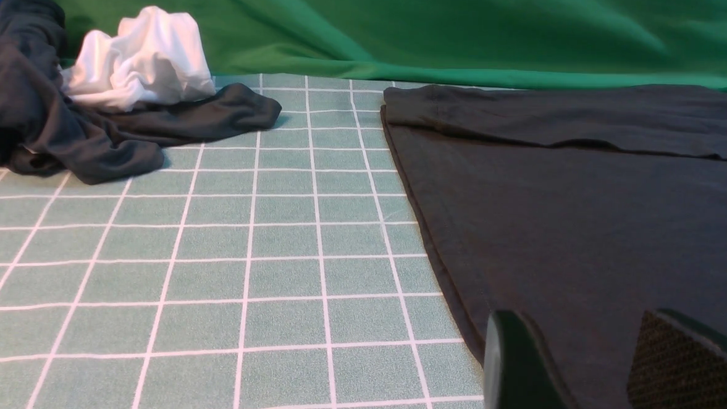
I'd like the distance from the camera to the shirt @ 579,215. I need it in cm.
45.7 cm

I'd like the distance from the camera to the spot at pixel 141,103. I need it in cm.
50.2 cm

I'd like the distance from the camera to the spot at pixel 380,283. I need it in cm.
36.6 cm

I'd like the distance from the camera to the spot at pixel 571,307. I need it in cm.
35.9 cm

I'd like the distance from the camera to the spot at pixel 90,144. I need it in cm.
44.2 cm

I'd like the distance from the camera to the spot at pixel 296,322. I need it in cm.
33.1 cm

